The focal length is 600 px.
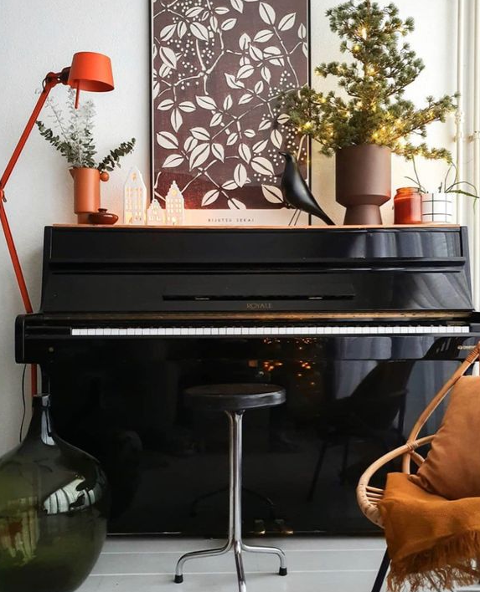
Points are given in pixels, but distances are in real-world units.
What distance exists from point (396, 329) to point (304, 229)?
0.56 m

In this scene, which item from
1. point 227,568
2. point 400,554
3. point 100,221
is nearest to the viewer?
point 400,554

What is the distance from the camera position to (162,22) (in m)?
2.84

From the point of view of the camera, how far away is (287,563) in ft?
7.18

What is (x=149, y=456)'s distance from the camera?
240cm

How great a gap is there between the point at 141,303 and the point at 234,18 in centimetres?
148

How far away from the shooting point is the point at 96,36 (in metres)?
2.84

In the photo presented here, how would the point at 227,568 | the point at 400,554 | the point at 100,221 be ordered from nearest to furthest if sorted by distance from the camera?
1. the point at 400,554
2. the point at 227,568
3. the point at 100,221

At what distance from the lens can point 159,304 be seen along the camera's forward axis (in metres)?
2.37

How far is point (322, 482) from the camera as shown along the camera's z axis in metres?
2.39

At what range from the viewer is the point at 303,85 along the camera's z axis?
9.30ft

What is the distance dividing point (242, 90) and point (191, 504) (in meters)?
1.88

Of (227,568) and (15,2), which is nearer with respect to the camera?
(227,568)

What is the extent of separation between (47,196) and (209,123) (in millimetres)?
845

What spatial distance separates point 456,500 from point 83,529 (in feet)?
3.90

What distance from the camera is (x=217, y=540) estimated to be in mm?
2413

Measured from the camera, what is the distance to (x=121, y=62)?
9.33ft

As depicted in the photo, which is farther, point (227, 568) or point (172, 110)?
point (172, 110)

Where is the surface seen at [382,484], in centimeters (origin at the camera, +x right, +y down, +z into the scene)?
(58, 77, 242)

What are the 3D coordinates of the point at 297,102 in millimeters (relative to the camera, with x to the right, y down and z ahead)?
(260, -872, 2682)

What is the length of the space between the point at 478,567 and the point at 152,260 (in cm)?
160

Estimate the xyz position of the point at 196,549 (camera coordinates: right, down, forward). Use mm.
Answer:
(-168, 984, 2318)
